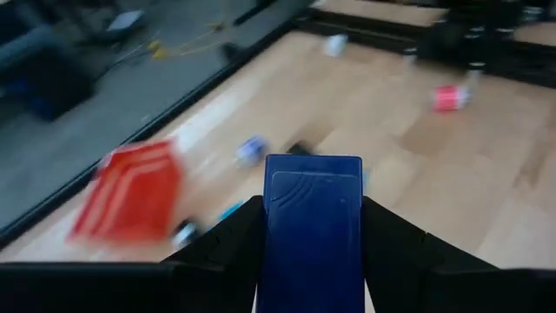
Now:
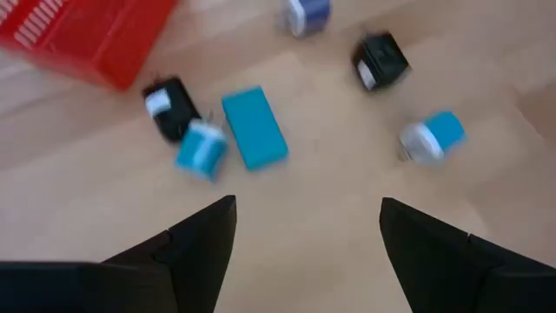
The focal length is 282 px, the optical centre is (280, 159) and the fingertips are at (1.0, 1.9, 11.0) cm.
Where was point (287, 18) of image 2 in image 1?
[244, 158]
